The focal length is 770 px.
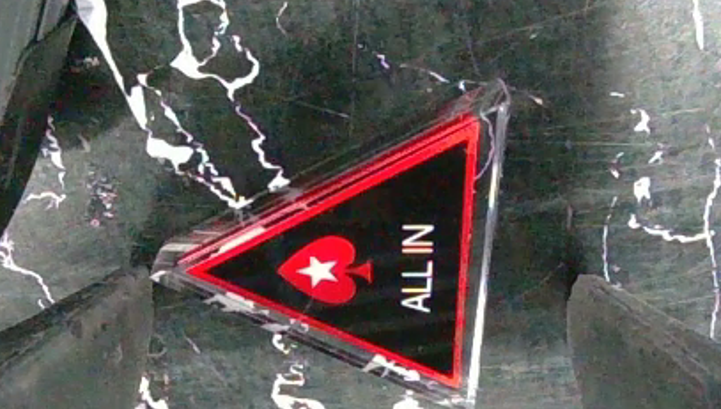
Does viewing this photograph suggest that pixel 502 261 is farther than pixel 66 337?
Yes

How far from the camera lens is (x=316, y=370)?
0.534ft

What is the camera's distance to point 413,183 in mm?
131

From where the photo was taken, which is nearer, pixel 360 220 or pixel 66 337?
pixel 66 337

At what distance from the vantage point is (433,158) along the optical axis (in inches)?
5.10

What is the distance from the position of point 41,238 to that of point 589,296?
10.2 centimetres

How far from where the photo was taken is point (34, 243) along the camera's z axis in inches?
5.75

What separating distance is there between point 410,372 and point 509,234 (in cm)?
3.7

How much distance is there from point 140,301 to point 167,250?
11 millimetres

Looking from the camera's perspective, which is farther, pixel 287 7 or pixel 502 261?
pixel 502 261

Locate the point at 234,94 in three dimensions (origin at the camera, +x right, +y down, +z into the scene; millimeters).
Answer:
(-21, -19, 129)

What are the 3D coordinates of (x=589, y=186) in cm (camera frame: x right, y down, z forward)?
(4.1, -0.3, 13.8)

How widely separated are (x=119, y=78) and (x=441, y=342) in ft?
0.259

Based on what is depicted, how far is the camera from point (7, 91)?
9.7cm

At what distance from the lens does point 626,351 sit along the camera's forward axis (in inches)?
4.54

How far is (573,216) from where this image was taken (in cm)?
14.2

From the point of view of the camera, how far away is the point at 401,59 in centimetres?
12.6
